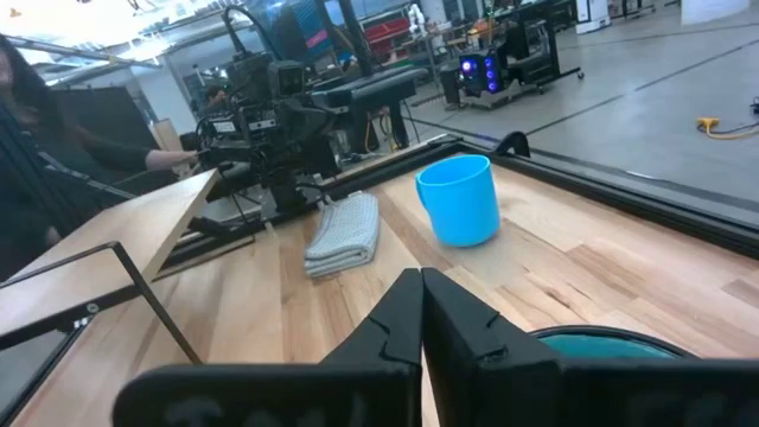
Prompt: What's the remaining forward stroke to the grey cloth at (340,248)?
(A) 15 centimetres
(B) 23 centimetres
(C) 37 centimetres
Response: (C)

Prompt: How far is the blue mug from where the picture was taken?
(A) 80 centimetres
(B) 42 centimetres
Response: (B)

Prompt: lateral offset of the grey cloth from the gripper fingers?
(A) left by 6 centimetres
(B) right by 6 centimetres
Response: (A)

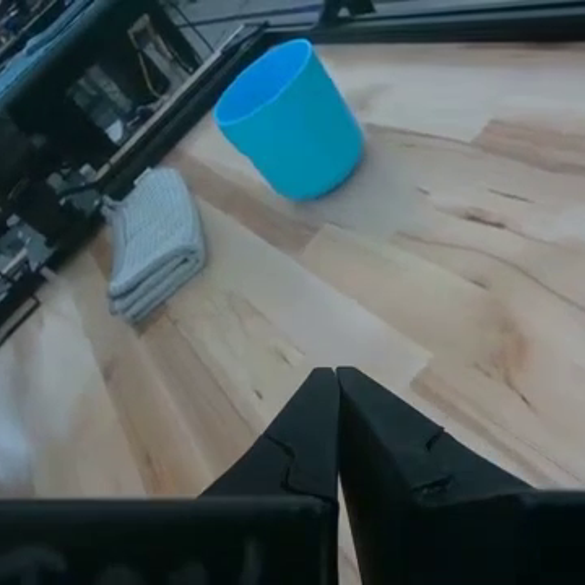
Prompt: What's the remaining forward stroke to the grey cloth at (158,233)?
(A) 19 centimetres
(B) 4 centimetres
(C) 9 centimetres
(D) 39 centimetres
Response: (D)

Prompt: How far is the blue mug from where the picture was taken?
(A) 66 centimetres
(B) 36 centimetres
(C) 123 centimetres
(D) 19 centimetres
Response: (B)

Prompt: lateral offset of the grey cloth at (158,233) from the gripper fingers?
(A) left by 13 centimetres
(B) right by 13 centimetres
Response: (A)

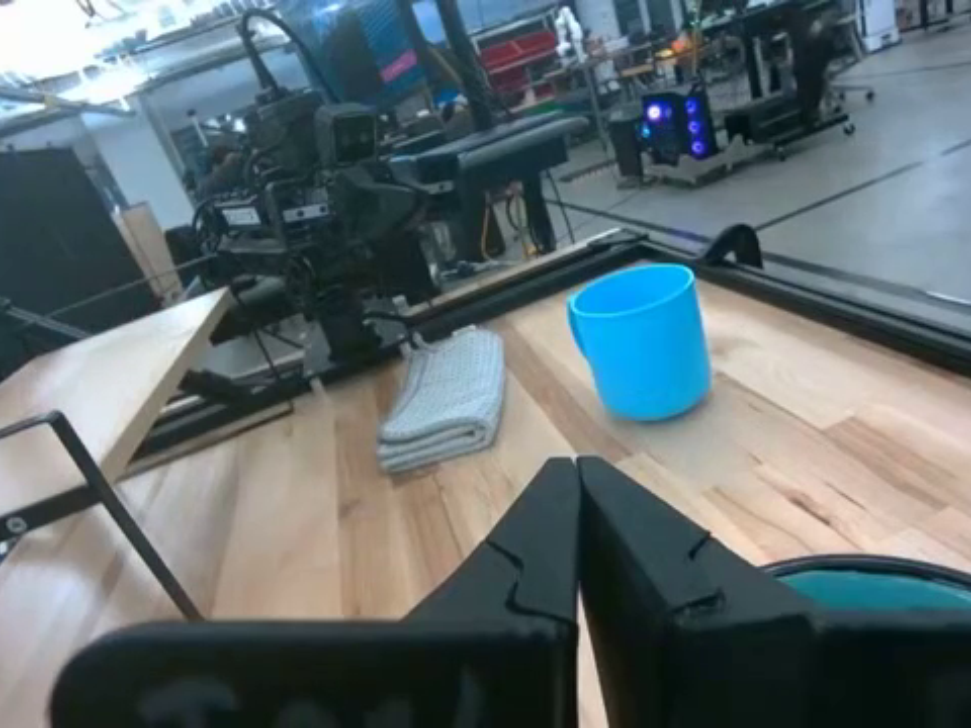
Prompt: What's the remaining forward stroke to the grey cloth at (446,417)?
(A) 37 centimetres
(B) 66 centimetres
Response: (A)

Prompt: How far is the blue mug from where the picture was taken?
(A) 42 centimetres
(B) 9 centimetres
(C) 19 centimetres
Response: (A)

Prompt: lateral offset of the blue mug from the gripper fingers?
(A) right by 7 centimetres
(B) left by 7 centimetres
Response: (A)

